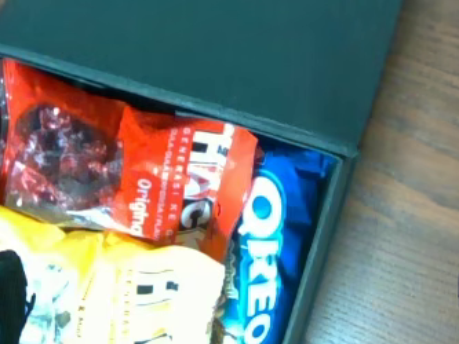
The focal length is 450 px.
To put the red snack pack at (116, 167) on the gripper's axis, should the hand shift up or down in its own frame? To aim directly at the red snack pack at (116, 167), the end effector must shift, in its own frame, down.
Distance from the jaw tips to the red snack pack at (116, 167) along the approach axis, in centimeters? It's 13.4 cm.
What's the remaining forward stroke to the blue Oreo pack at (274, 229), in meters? It's 0.108 m.
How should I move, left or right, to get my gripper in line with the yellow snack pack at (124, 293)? Left, judging by the image.
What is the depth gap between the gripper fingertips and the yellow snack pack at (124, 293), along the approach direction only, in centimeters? Looks like 8.9 cm.
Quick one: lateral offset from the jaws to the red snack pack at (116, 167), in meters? About 0.064 m to the left, I think.
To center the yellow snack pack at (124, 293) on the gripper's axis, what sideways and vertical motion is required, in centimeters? It's 5.4 cm to the left and 9.3 cm down in the gripper's frame.
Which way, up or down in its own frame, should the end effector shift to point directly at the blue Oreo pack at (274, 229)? In the end effector's frame, the vertical direction toward the blue Oreo pack at (274, 229) is down.
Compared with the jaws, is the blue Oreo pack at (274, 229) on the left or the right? The answer is right.
